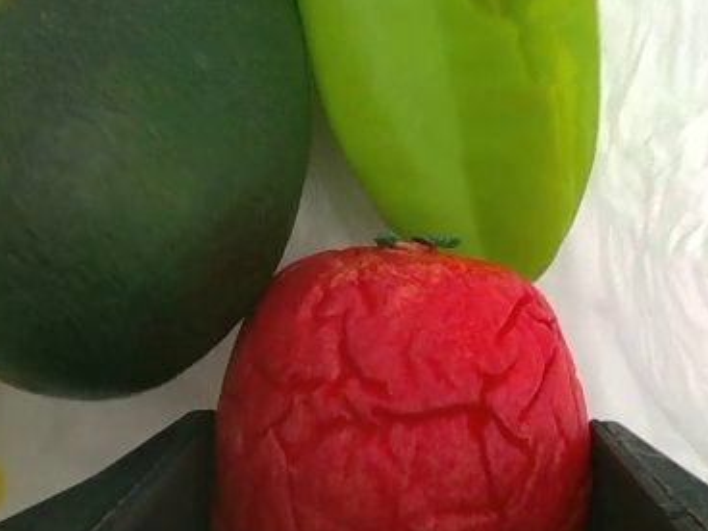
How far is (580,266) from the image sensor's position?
0.21 metres

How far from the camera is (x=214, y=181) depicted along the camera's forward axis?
133 mm

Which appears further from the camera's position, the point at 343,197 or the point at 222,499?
the point at 343,197

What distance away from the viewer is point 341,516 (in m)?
0.11

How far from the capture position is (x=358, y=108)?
0.15 metres

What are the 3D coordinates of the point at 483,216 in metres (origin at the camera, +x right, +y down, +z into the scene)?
(0.025, -0.009, 0.158)

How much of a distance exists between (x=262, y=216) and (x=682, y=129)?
0.12 meters

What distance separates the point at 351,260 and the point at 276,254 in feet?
0.06

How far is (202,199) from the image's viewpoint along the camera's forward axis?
5.20 inches

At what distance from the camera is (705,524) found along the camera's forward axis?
3.47 inches

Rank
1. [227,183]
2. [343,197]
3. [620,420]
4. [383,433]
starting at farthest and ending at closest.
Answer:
[620,420] → [343,197] → [227,183] → [383,433]

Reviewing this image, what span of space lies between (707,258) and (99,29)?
0.535 feet

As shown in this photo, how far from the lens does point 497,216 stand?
158 mm

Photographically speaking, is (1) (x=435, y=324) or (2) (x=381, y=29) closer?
(1) (x=435, y=324)

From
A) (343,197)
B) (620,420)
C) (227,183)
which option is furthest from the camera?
(620,420)

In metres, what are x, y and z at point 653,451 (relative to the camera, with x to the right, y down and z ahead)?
(0.045, 0.028, 0.119)

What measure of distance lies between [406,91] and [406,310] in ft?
0.15

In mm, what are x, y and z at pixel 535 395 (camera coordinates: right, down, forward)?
(27, 19, 120)

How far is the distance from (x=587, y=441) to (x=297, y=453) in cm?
4.6

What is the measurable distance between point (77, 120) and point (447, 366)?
2.50 inches

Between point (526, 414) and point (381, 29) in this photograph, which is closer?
point (526, 414)

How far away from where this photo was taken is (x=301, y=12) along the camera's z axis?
0.15 m

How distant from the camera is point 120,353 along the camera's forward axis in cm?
13.1
